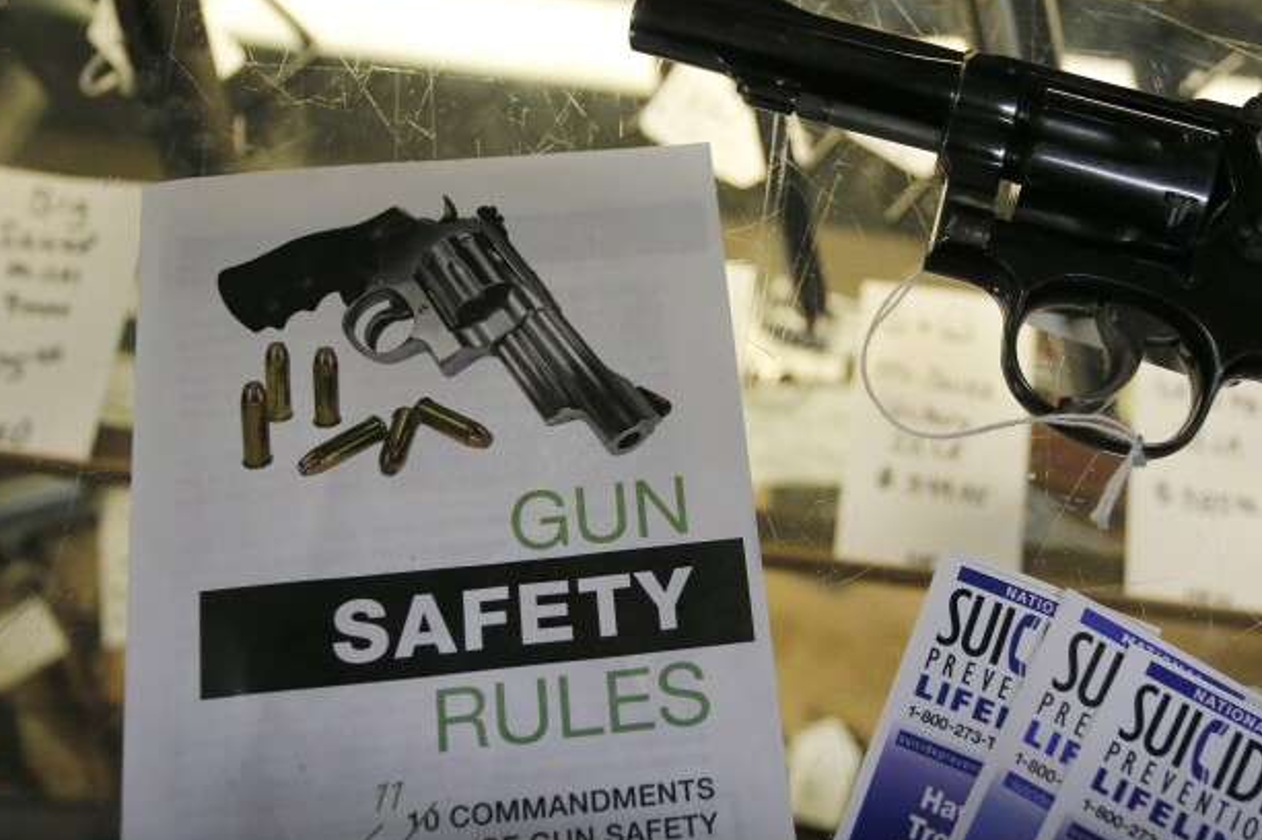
Operator: Tell me if the revolver barrel @ (797,58) is nearer to the camera than 0.2 metres.
(A) No
(B) Yes
Robot: (A)
Operator: In this picture, how far from the camera is the white price tag @ (29,316)?
(A) 1.199 metres
(B) 0.727 metres
(C) 0.441 metres
Robot: (C)
Operator: What is the depth value of the blue suicide prevention card @ (931,748)?
(A) 0.411 metres
(B) 0.191 metres
(C) 0.089 metres
(D) 0.884 metres
Robot: (A)
Operator: Along the viewing direction, how far away is the surface at (145,340)?
(A) 0.250 metres
(B) 0.766 metres
(C) 0.438 metres
Robot: (C)
Operator: Could you estimate how far the surface at (682,692) is from the camera?
(A) 0.249 metres
(B) 0.412 metres
Robot: (B)
Operator: What is the distance between the camera and the surface at (309,126)?
(A) 0.461 metres
(B) 1.009 metres
(C) 0.211 metres
(D) 2.208 metres
Robot: (A)
Operator: Give the depth of the surface at (519,33) relative to the camera.
(A) 0.137 metres
(B) 0.256 metres
(C) 0.478 metres
(D) 0.891 metres
Robot: (C)
